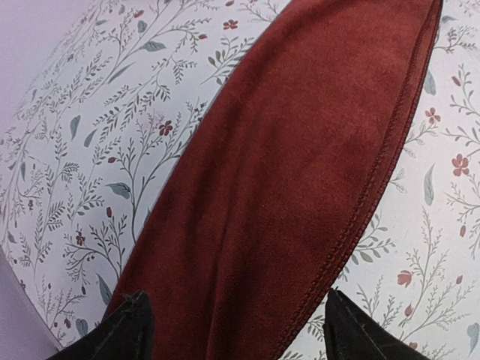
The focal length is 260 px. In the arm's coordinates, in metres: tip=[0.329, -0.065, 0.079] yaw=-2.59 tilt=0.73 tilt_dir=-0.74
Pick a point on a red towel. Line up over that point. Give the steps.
Red towel: pixel (264, 209)
Going straight down, the gripper lands at: (263, 279)
Gap right in the image ≈ 0.001 m
Gap up in the image ≈ 0.047 m
Image right, in the arm's axes = (cos(yaw), sin(yaw)) = (cos(-2.59), sin(-2.59)) = (-0.852, -0.524)
Image up, in the arm's axes = (-sin(yaw), cos(yaw)) = (0.524, -0.852)
Move = gap right * image right + gap up * image up = 0.001 * (-0.852, -0.524) + 0.047 * (0.524, -0.852) = (0.024, -0.041) m
New position = tip + move = (0.329, -0.065) + (0.024, -0.041) = (0.353, -0.106) m
Length of the move = sqrt(0.024^2 + (-0.041)^2) = 0.048 m
Lined up to begin with (within 0.02 m)? 0.048 >= 0.02, so no
